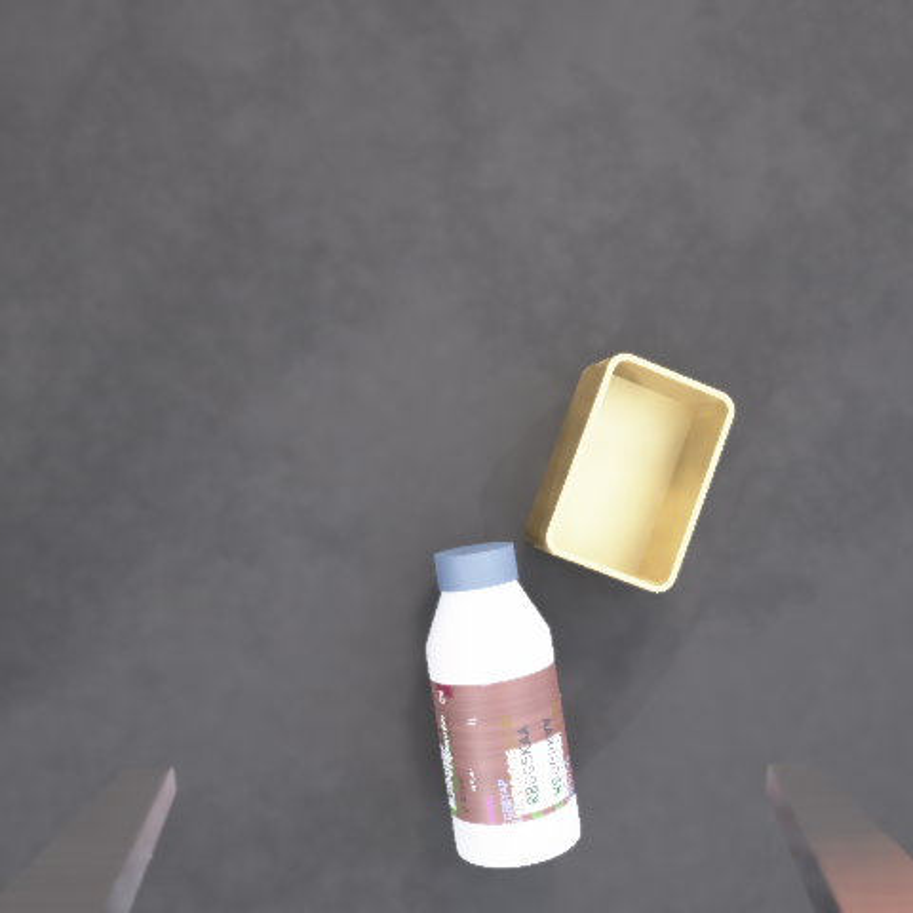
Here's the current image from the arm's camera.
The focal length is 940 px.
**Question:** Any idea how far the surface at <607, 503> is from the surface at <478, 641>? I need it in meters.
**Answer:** 0.09

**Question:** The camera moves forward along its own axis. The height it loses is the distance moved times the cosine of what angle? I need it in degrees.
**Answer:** 9

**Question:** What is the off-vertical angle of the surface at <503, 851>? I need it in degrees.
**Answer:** 66

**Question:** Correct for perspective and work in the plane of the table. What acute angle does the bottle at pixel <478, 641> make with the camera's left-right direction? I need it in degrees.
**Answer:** 81

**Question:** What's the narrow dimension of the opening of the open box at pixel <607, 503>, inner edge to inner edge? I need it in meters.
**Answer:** 0.05

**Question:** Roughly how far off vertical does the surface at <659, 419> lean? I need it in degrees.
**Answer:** 90

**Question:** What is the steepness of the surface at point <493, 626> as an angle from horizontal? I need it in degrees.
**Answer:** 26

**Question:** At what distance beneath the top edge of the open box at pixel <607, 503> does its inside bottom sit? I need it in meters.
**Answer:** 0.03

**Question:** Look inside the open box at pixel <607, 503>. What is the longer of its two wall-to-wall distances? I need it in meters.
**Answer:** 0.07

